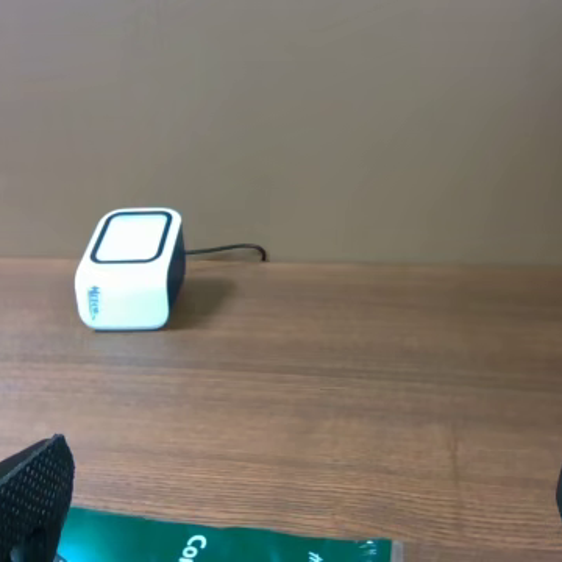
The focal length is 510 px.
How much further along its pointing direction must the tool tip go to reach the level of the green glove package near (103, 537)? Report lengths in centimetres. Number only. 12
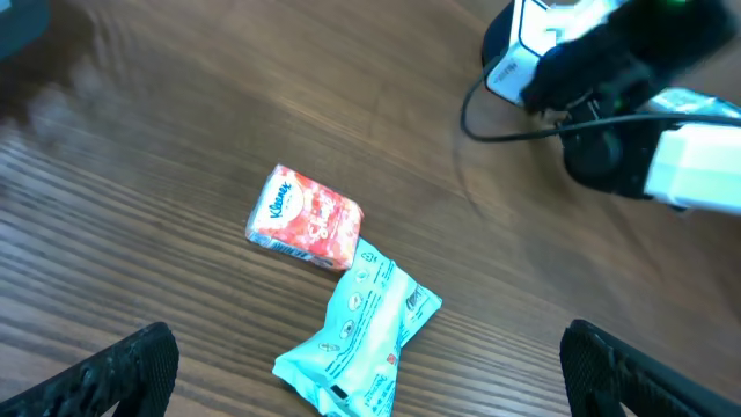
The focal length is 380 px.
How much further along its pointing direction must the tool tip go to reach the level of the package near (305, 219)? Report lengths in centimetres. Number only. 15
